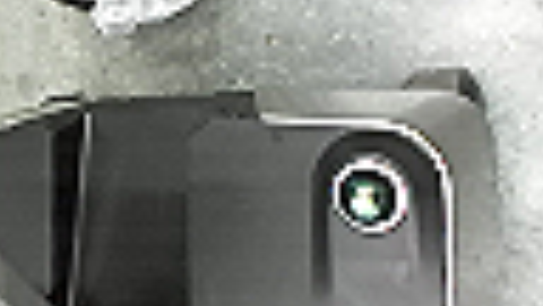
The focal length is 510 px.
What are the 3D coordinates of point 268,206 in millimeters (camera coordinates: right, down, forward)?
(-3, 44, 428)

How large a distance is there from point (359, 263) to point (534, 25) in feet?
1.14

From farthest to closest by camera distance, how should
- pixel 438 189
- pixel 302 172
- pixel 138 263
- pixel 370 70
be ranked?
pixel 370 70 → pixel 138 263 → pixel 302 172 → pixel 438 189

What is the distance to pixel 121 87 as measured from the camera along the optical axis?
2.741 feet

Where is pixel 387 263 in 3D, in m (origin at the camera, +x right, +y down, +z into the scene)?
(0.083, 0.079, 0.383)

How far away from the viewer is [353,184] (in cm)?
38.0

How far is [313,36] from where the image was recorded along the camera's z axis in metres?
0.67

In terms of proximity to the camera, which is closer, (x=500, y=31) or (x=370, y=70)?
(x=500, y=31)

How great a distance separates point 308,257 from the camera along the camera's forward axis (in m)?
0.41

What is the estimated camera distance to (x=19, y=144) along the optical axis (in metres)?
0.58

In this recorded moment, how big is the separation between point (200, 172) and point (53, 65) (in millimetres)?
582

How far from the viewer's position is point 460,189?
1.225 ft

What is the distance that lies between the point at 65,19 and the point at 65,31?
0.02 m

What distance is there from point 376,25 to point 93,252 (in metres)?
0.43

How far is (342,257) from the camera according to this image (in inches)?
15.72

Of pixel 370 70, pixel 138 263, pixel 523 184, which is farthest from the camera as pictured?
pixel 370 70

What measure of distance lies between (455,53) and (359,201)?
30.7 cm

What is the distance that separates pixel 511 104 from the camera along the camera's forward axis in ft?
1.90

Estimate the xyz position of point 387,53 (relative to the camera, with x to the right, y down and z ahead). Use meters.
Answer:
(0.141, -0.122, 0.631)

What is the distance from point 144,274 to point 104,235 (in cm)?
7.0

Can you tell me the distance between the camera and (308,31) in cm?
67.1

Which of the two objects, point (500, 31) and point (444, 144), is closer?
point (444, 144)

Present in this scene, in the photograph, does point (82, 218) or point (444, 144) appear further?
point (82, 218)
